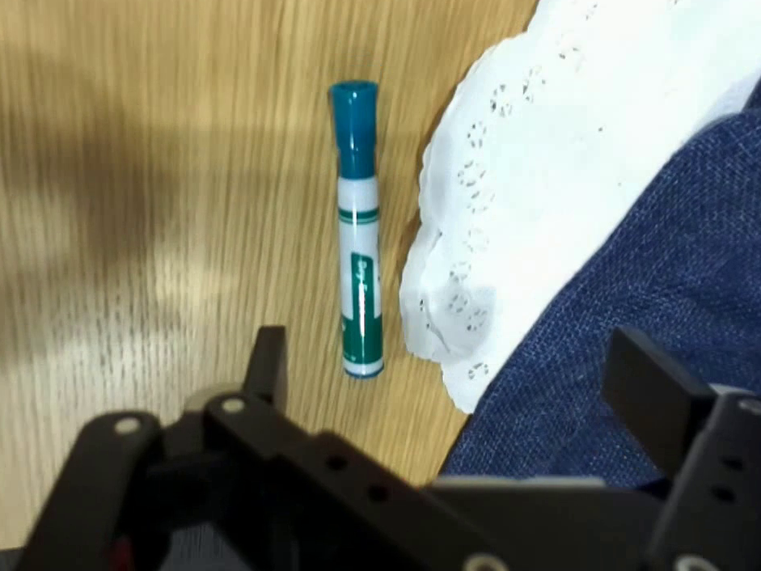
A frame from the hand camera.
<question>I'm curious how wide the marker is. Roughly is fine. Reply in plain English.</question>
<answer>My estimate is 16 mm.</answer>
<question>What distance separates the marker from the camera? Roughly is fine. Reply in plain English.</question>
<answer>Roughly 208 mm from the viewpoint.</answer>
